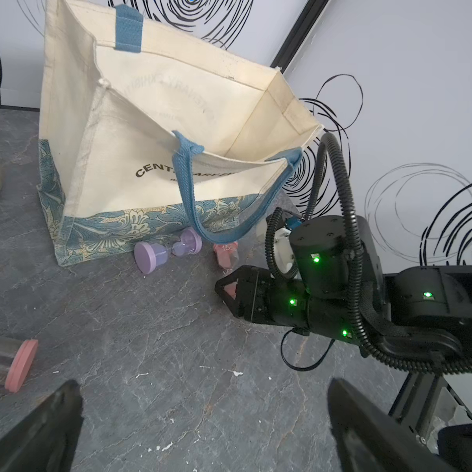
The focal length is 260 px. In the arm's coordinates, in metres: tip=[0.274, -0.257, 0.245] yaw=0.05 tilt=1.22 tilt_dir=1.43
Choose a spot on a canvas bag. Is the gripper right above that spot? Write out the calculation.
Canvas bag: at (210, 126)
Spot straight below the gripper: (91, 443)
Error right in the picture ≈ 0.064 m
Error up in the picture ≈ 0.399 m
Picture right, in the arm's axes = (cos(yaw), sin(yaw)) = (cos(0.05), sin(0.05)) = (0.999, 0.050)
Picture up, in the arm's axes = (-sin(yaw), cos(yaw)) = (-0.050, 0.999)
Move = error right × picture right + error up × picture up = 0.064 × (0.999, 0.050) + 0.399 × (-0.050, 0.999) = (0.044, 0.402) m
Goal = tip + move = (0.274, -0.257) + (0.044, 0.402) = (0.318, 0.145) m
Distance to move = √(0.044² + 0.402²) = 0.404 m
Lined up (within 0.02 m)? 0.404 ≥ 0.02, so no
